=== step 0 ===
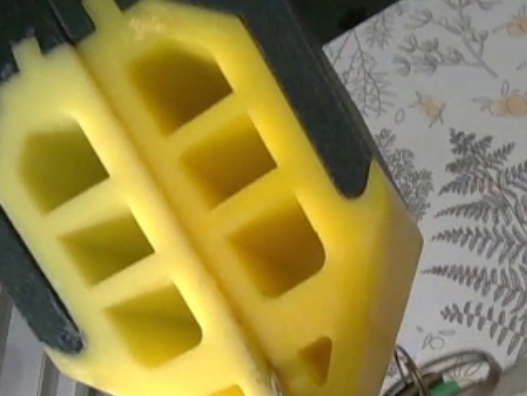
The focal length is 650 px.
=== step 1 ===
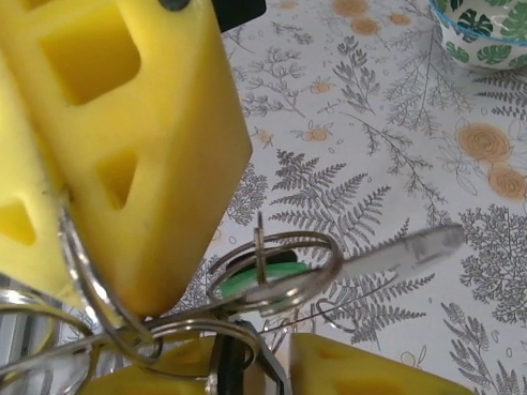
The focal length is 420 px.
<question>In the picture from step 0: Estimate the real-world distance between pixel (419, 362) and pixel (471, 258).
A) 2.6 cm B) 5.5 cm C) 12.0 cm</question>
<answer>B</answer>
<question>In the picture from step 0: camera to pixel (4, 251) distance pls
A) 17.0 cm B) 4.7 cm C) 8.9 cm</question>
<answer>C</answer>
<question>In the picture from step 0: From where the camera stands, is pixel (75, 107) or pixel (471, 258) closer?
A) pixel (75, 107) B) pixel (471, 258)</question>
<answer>A</answer>
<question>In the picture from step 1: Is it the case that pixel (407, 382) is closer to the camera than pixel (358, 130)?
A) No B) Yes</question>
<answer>B</answer>
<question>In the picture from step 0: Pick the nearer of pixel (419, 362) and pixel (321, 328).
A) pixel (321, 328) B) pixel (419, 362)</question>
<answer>A</answer>
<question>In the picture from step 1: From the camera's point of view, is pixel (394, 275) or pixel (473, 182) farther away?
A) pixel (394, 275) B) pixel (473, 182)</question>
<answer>B</answer>
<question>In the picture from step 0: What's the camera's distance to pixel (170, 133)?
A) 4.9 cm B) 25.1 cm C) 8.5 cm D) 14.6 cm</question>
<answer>C</answer>
